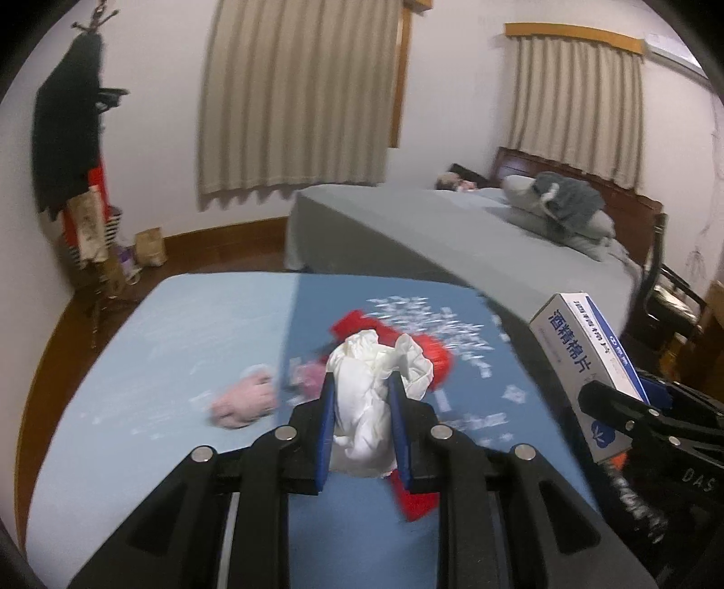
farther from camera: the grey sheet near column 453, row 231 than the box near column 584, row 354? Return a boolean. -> True
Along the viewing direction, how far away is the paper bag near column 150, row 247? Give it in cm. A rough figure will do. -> About 145 cm.
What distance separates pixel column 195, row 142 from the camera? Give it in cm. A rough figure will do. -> About 138 cm.
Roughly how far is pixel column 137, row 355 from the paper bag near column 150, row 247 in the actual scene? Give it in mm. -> About 1729 mm.
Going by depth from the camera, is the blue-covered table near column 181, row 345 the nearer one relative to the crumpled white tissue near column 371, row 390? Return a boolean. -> False
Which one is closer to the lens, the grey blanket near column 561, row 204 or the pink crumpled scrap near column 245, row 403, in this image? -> The pink crumpled scrap.
